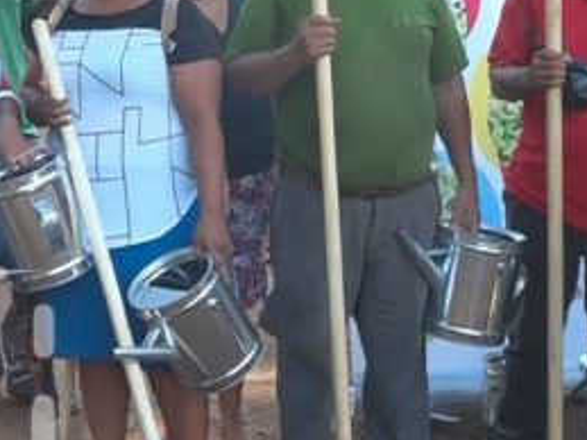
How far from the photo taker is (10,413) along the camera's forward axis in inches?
254

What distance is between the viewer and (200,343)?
15.1 ft

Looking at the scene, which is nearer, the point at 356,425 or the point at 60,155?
the point at 60,155

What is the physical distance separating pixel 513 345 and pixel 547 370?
189mm

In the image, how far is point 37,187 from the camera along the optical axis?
442cm

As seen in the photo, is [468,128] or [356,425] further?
[356,425]

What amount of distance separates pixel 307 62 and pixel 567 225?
117cm

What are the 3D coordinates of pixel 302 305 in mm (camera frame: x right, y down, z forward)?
(28, 275, 5141)

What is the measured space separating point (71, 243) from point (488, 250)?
134cm

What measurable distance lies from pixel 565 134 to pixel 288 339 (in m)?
1.13

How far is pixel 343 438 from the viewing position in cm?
488

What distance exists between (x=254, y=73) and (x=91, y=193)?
70cm

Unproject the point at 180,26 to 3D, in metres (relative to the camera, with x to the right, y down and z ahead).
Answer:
(-0.34, -0.59, 4.79)

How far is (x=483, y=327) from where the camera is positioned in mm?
5077

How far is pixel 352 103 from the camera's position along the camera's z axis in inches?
197

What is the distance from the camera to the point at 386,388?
5.28 meters

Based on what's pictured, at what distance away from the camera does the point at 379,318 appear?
520 cm

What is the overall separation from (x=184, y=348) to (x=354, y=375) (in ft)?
6.21

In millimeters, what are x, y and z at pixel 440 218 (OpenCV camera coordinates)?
(492, -4, 5394)

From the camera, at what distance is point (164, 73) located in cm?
478
